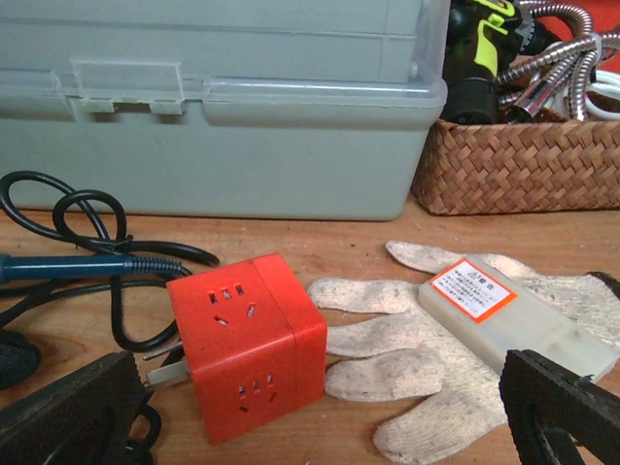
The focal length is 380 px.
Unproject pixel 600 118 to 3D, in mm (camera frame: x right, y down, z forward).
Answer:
(276, -108, 353)

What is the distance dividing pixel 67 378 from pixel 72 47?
10.00 inches

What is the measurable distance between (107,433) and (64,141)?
0.873 ft

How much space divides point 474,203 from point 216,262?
8.83 inches

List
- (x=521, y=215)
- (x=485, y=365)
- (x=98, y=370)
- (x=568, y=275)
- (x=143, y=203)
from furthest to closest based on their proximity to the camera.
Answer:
1. (x=521, y=215)
2. (x=143, y=203)
3. (x=568, y=275)
4. (x=485, y=365)
5. (x=98, y=370)

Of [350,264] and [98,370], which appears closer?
[98,370]

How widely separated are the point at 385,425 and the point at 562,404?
0.123 metres

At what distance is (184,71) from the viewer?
257mm

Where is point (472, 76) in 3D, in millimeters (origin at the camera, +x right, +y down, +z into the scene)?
(134, -129, 309)

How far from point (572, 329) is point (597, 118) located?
26.1 centimetres

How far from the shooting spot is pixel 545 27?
40.6 cm

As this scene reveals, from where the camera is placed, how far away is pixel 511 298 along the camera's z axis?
0.220 m

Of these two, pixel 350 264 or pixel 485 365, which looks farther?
pixel 350 264

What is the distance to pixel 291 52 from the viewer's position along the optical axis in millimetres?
252

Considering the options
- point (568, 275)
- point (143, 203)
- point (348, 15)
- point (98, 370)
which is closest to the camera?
point (98, 370)

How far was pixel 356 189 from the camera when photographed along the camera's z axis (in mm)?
305

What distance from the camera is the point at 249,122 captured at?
26.6cm

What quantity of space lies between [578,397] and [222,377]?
12.0 cm

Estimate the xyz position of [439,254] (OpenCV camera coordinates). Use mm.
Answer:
(98, 17, 285)

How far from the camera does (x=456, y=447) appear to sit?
0.171 meters

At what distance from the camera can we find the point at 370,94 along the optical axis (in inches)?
10.05

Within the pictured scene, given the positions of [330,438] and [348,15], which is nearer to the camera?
[330,438]

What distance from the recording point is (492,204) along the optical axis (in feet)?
1.087
